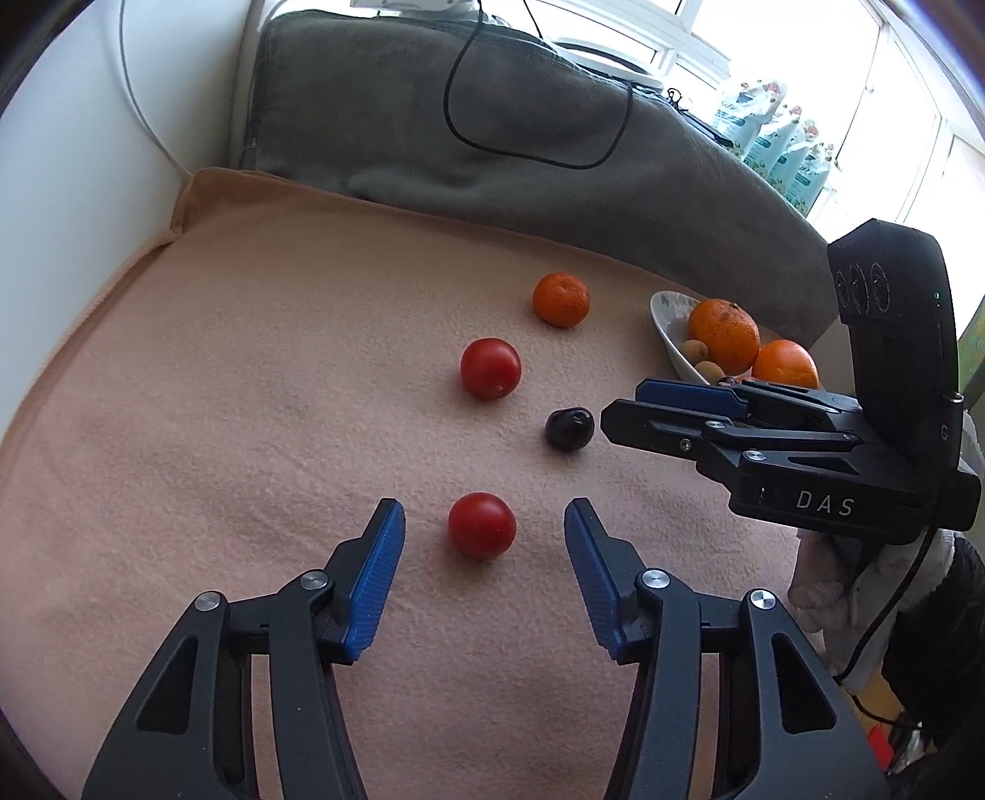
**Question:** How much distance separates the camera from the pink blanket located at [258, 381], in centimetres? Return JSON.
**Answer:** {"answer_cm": 16}

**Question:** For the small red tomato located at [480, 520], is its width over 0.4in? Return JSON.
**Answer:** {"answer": true}

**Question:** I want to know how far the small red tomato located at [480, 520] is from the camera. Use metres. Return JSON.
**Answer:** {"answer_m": 0.13}

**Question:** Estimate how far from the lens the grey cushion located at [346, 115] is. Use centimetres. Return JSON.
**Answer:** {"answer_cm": 24}

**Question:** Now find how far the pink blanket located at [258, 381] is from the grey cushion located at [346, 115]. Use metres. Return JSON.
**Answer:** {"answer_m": 0.26}

